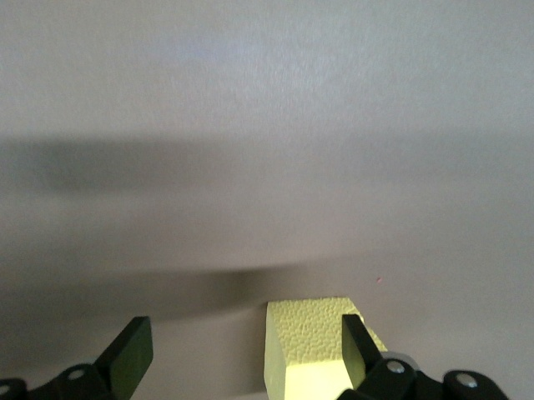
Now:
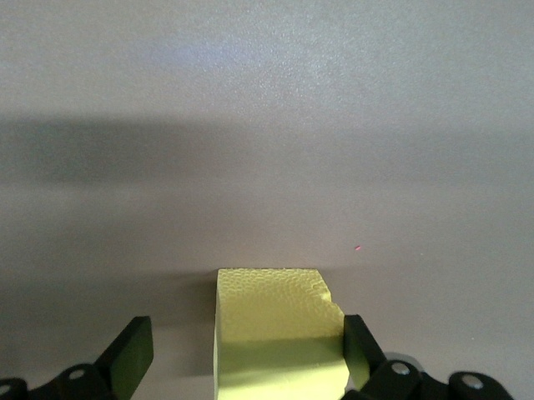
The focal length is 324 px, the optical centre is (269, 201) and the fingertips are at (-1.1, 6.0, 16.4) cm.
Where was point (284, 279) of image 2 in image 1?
[323, 308]
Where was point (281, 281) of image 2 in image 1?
[321, 310]
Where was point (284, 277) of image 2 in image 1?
[323, 306]
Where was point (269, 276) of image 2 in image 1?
[310, 306]
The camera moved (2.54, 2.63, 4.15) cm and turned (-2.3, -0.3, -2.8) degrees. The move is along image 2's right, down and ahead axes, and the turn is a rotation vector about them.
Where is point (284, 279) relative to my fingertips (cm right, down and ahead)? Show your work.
Same point in image 1: (323, 308)
Lens distortion: small
Corrected for the turn = (323, 308) rotated by (2.3, 0.3, 2.8) degrees = (319, 296)
Parallax in x = 319 - 284 = 35 px
Pixels from centre = 319 - 269 = 50 px
Depth = (focal length * move right - pixels from centre * move ahead) / parallax = (324 * 2.54 - 50 * 4.15) / 35 = (822.96 - 207.5) / 35 = 615.46 / 35 = 17.6 cm
Right of the camera = (x - centre x) * depth / focal length = (284 - 269) * 17.6 / 324 = 0.8 cm
Down from the camera = (y - centre y) * depth / focal length = (279 - 201) * 17.6 / 324 = 4.2 cm
Offset = (right, down, depth) - fingertips = (0.8, 4.2, 17.6) - (-1.1, 6.0, 16.4) = (1.9, -1.8, 1.2) cm
Between the fingers? maybe
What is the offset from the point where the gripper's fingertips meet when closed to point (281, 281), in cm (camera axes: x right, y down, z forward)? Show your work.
Same point in image 1: (321, 310)
Lens distortion: small
Corrected for the turn = (321, 310) rotated by (2.3, 0.3, 2.8) degrees = (317, 298)
Parallax in x = 317 - 281 = 36 px
Pixels from centre = 317 - 269 = 48 px
Depth = (focal length * move right - pixels from centre * move ahead) / parallax = (324 * 2.54 - 48 * 4.15) / 36 = (822.96 - 199.2) / 36 = 623.76 / 36 = 17.3 cm
Right of the camera = (x - centre x) * depth / focal length = (281 - 269) * 17.3 / 324 = 0.6 cm
Down from the camera = (y - centre y) * depth / focal length = (281 - 201) * 17.3 / 324 = 4.3 cm
Offset = (right, down, depth) - fingertips = (0.6, 4.3, 17.3) - (-1.1, 6.0, 16.4) = (1.7, -1.7, 0.9) cm
Between the fingers? maybe
